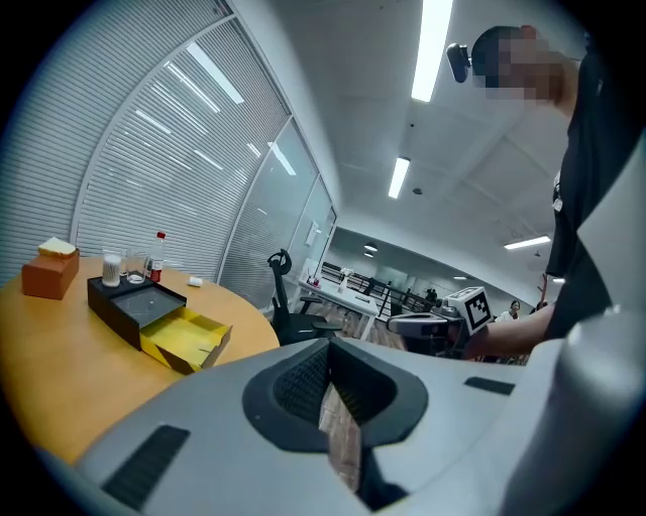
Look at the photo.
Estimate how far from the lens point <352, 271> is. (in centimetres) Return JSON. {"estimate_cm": 223}
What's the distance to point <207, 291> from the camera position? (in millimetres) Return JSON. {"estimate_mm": 631}
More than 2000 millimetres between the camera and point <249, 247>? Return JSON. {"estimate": false}
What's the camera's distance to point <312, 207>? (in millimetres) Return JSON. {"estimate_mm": 2549}
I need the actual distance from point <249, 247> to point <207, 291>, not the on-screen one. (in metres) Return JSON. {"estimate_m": 0.95}
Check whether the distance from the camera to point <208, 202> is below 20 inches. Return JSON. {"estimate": false}
